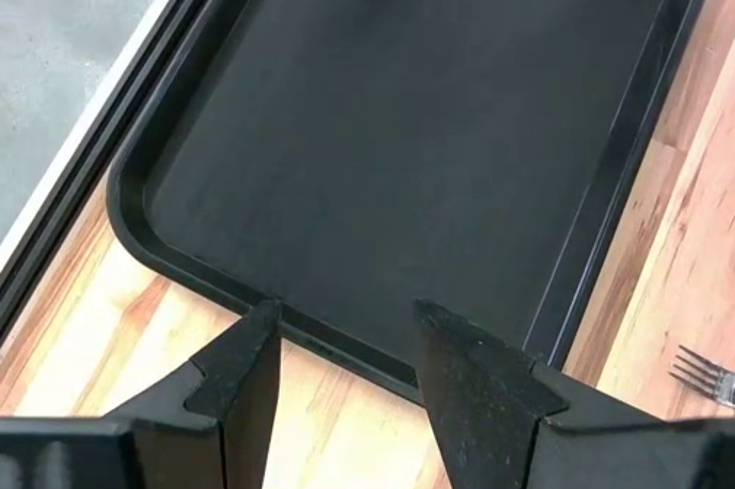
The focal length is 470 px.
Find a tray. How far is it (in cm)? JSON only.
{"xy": [382, 149], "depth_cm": 37.4}
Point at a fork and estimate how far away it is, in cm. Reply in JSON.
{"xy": [718, 383], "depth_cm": 33.0}
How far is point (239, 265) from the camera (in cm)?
36.2
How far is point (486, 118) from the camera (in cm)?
37.5
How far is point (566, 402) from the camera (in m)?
0.062
